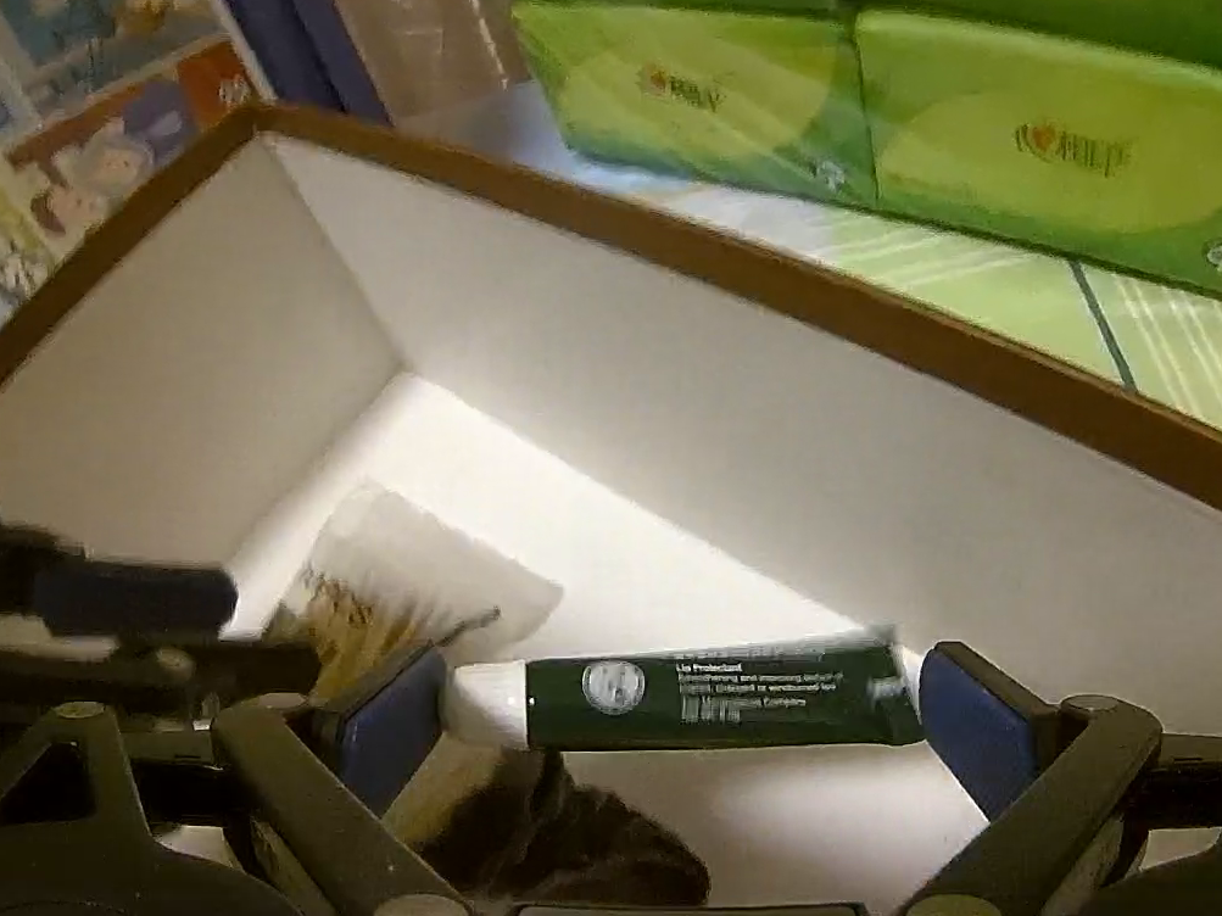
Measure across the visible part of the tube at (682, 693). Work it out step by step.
Physical size ≈ 1.6 cm
Opposite edges: (681, 650), (684, 750)
Size in pixels = √((684 − 681)² + (750 − 650)²) = 100 px
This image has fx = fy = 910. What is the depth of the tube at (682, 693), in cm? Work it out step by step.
Distance = focal length × physical size / size in pixels = 910 × 1.6 / 100 = 14.6 cm
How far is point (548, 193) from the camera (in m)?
0.16
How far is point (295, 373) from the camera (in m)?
0.27
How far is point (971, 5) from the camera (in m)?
0.22
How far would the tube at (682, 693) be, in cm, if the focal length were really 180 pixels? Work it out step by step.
Distance = focal length × physical size / size in pixels = 180 × 1.6 / 100 = 2.9 cm
